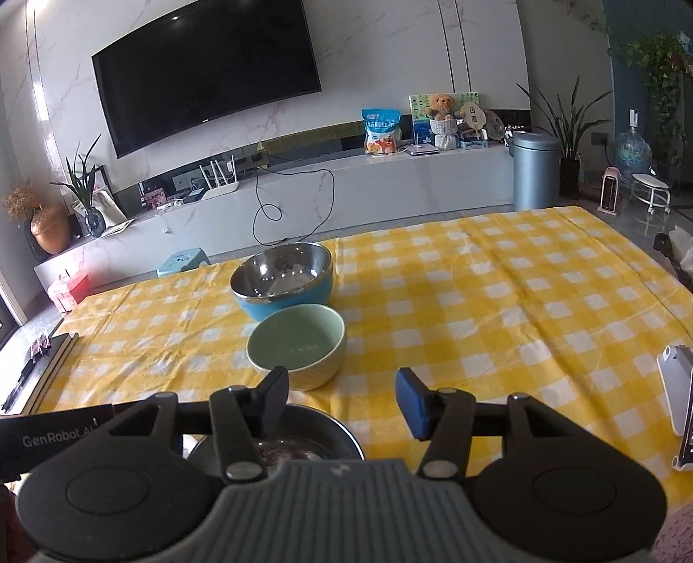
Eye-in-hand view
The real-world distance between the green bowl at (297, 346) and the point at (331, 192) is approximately 129 centimeters.
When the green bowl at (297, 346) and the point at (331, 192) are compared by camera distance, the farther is the point at (331, 192).
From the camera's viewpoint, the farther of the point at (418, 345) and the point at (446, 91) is the point at (446, 91).
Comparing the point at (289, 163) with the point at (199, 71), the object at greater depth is the point at (289, 163).
